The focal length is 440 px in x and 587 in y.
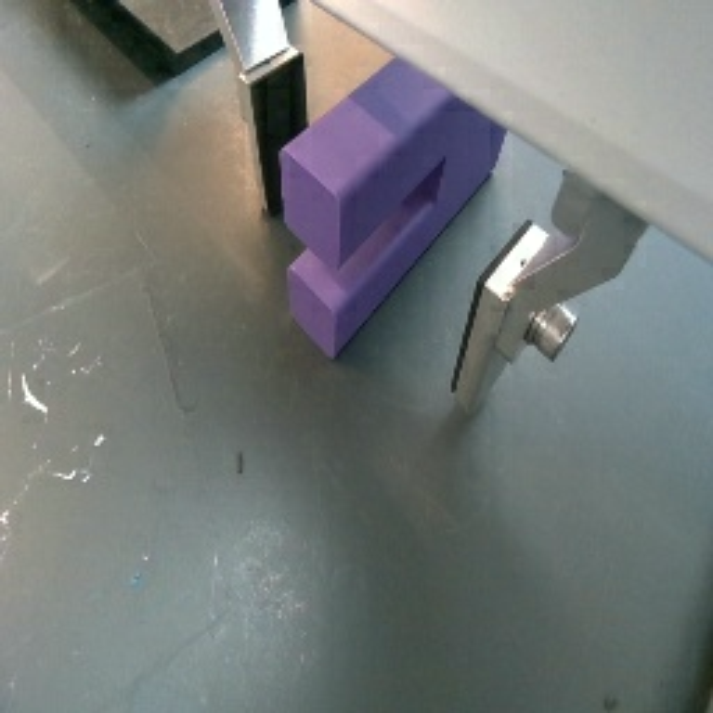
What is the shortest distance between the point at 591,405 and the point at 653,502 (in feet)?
0.089

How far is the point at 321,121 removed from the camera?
10.9cm

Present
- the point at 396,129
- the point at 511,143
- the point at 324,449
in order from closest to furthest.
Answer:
the point at 396,129, the point at 324,449, the point at 511,143

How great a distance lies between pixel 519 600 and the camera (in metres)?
0.116

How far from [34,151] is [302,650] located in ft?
0.584

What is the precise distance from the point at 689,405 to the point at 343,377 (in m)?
0.115

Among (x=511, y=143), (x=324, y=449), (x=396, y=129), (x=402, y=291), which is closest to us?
(x=396, y=129)

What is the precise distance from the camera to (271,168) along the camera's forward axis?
171mm

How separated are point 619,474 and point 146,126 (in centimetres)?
20.4

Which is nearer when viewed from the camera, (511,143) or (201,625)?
(201,625)

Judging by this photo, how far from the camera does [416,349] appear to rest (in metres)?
0.147

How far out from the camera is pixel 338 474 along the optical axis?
0.420 ft

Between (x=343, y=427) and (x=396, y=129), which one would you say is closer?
(x=396, y=129)

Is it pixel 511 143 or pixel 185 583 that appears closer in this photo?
pixel 185 583

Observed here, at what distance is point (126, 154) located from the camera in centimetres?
17.7

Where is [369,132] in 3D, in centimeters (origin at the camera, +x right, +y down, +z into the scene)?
(0.5, -4.2, 10.8)

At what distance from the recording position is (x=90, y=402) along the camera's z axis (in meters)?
0.133

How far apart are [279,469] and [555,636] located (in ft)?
0.268

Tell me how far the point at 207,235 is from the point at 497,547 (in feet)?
0.416

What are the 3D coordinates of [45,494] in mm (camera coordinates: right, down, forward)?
(-85, 29, 121)

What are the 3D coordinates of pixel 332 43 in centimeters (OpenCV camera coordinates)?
(-0.8, -11.8, 21.7)

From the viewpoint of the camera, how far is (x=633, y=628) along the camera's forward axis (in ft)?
0.377

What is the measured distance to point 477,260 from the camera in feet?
0.539
